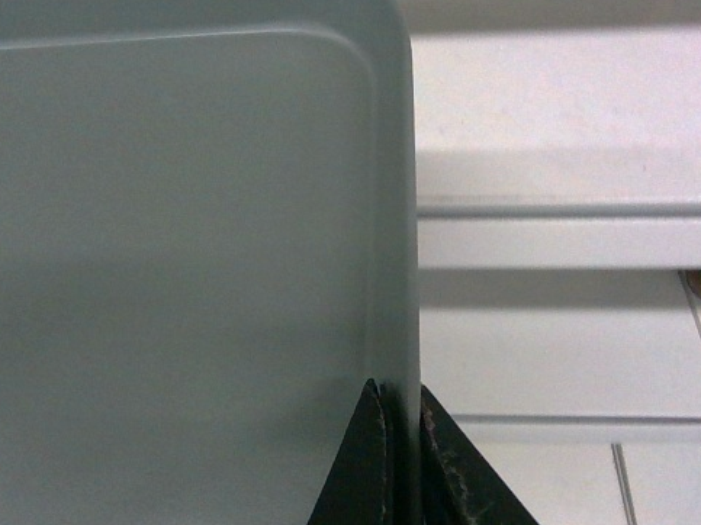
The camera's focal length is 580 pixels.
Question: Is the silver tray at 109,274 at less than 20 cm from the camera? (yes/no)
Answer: yes

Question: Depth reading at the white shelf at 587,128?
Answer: 30.7 cm

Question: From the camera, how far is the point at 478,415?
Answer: 52.4 cm

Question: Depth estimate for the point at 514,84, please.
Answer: 33.1 cm

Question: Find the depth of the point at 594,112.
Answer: 31.3 cm

